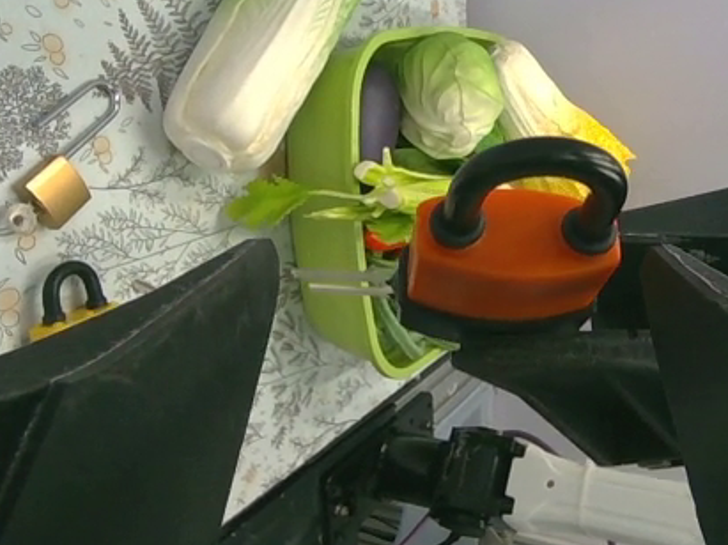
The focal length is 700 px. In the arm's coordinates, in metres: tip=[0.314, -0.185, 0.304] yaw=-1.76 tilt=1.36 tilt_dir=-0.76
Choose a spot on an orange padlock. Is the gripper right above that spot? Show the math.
Orange padlock: at (498, 260)
Where the gripper would land: (459, 258)
Gap right in the image ≈ -0.009 m (as if seen from straight overhead; perspective puts the point's pixel right of the landing spot)
Gap up in the image ≈ 0.000 m
Image right, in the arm's axes = (cos(yaw), sin(yaw)) = (cos(-1.76), sin(-1.76)) = (-0.188, -0.982)
Image up, in the arm's axes = (-sin(yaw), cos(yaw)) = (0.982, -0.188)
Move = gap right · image right + gap up · image up = -0.009 · (-0.188, -0.982) + 0.000 · (0.982, -0.188) = (0.002, 0.009) m
Target = tip + move = (0.314, -0.185) + (0.002, 0.009) = (0.316, -0.176) m
Length of the move = √(0.002² + 0.009²) = 0.009 m
Lined up (within 0.02 m)? 0.009 < 0.02, so yes
